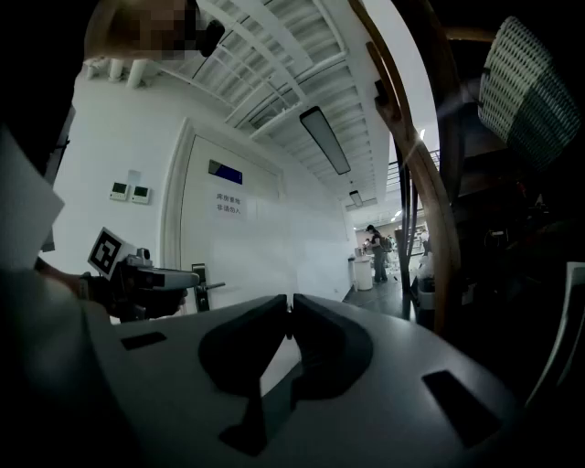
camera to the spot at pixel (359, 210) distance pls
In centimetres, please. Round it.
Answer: About 450 centimetres.
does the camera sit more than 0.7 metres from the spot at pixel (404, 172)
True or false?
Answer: True.
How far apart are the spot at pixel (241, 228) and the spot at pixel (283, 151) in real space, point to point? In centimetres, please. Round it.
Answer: About 134 centimetres.
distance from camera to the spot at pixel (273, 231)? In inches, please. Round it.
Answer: About 49 inches.
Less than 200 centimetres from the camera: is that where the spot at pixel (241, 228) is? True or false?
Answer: True.
